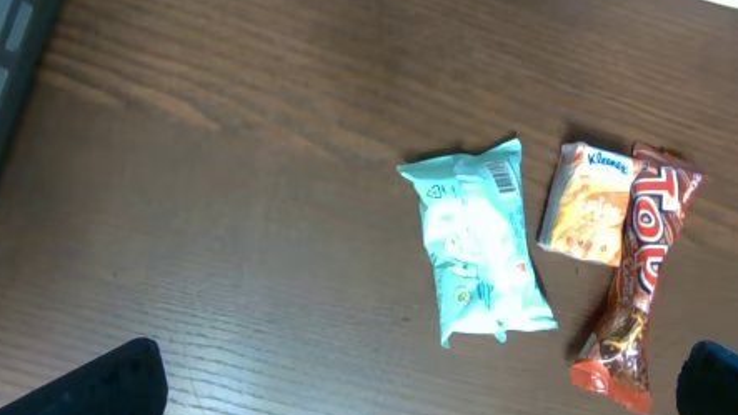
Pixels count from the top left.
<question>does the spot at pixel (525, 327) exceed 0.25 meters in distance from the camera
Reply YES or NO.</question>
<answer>YES</answer>
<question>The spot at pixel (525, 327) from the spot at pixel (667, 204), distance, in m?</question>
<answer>Roughly 0.125 meters</answer>
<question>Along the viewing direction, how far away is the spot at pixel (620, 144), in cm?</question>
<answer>Roughly 37.3 centimeters</answer>
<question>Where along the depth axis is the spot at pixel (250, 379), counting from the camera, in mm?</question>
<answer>Roughly 353 millimeters</answer>
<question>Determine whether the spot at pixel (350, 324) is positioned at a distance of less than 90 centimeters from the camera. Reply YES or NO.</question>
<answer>YES</answer>
